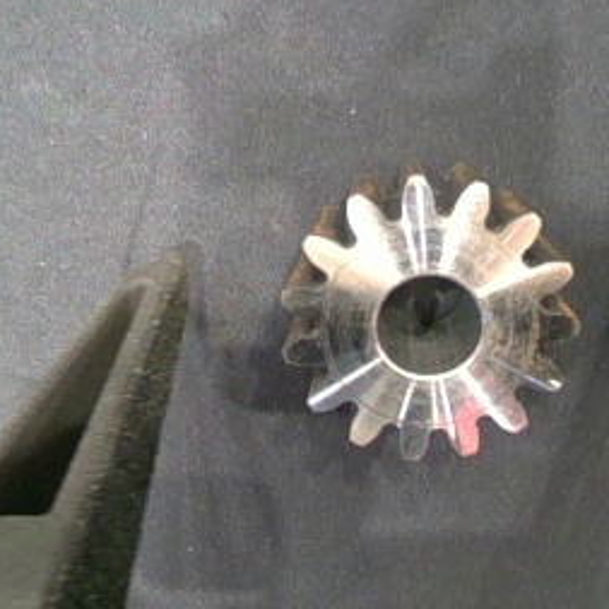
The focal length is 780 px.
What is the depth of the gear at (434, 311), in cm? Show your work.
True size: about 4.0 cm
Edge pixels: (294, 324), (563, 301)
Size in pixels = sqrt((563 - 294)^2 + (324 - 301)^2) = 270 px
Depth = focal length * true size / size in pixels = 780 * 4.0 / 270 = 11.6 cm
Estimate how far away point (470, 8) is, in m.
0.121
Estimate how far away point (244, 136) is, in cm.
12.8
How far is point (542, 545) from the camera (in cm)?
15.0
